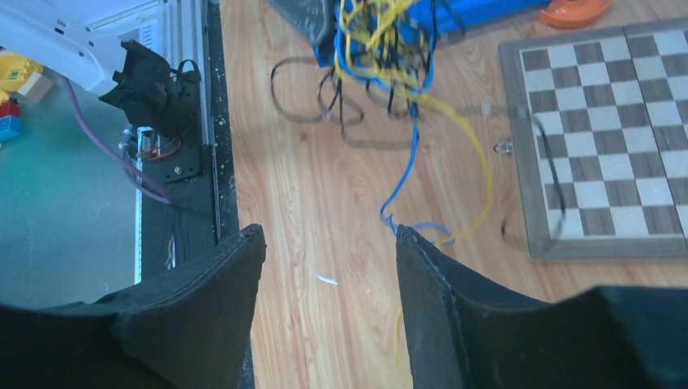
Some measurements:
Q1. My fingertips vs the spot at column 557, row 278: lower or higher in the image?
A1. Higher.

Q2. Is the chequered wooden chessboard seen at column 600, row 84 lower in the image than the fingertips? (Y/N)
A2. N.

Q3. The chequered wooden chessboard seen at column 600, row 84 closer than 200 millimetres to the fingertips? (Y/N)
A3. N.

